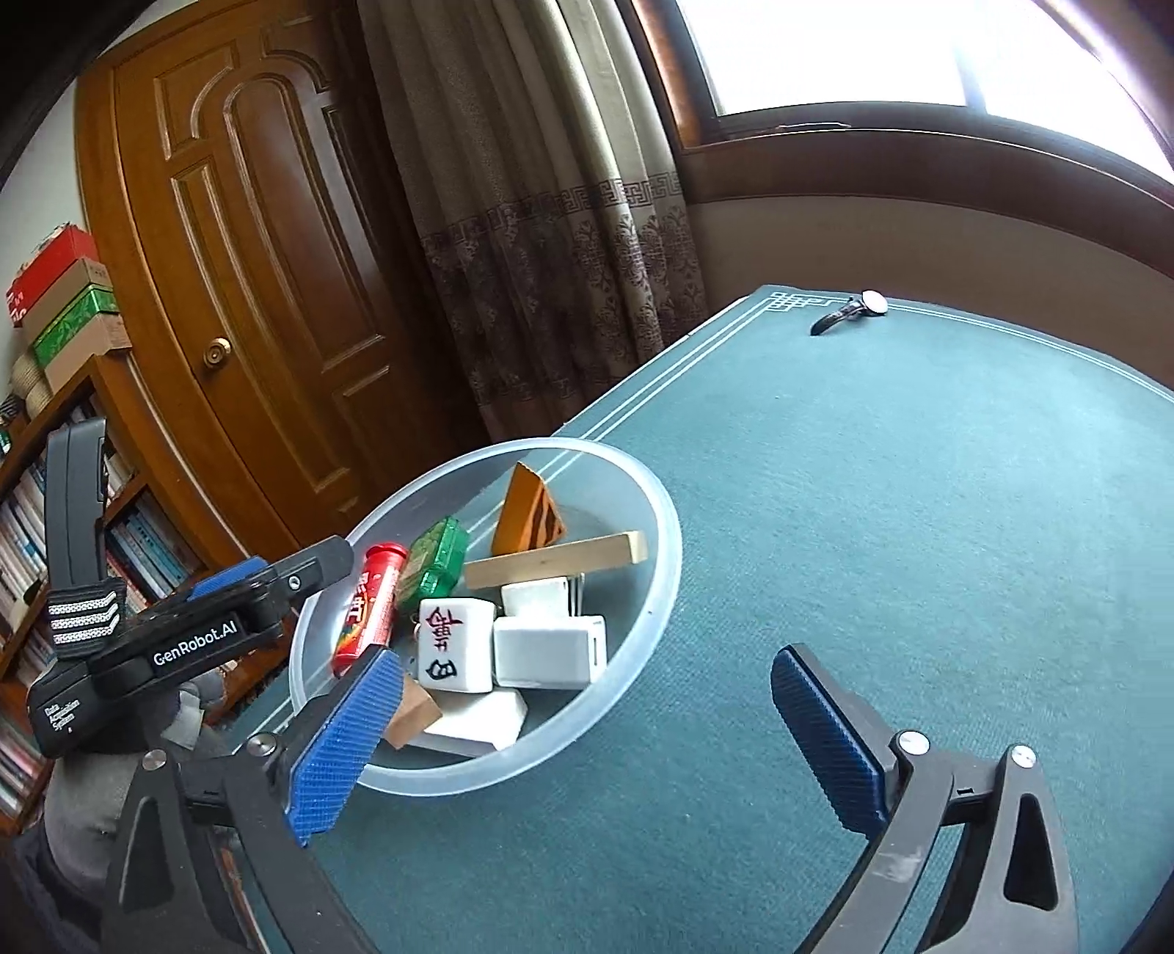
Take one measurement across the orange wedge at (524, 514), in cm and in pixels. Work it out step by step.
Physical size: about 3.9 cm
Edge pixels: (501, 507), (565, 527)
Size in the image = sqrt((565 - 501)^2 + (527 - 507)^2) = 67 px
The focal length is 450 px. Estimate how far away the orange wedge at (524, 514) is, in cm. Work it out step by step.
Depth = focal length * physical size / size in the image = 450 * 3.9 / 67 = 26.2 cm
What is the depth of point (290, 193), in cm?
68.0
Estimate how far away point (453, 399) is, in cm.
118.2
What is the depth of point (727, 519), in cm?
23.5
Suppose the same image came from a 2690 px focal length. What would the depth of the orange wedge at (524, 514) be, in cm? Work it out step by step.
Depth = focal length * physical size / size in the image = 2690 * 3.9 / 67 = 156.6 cm
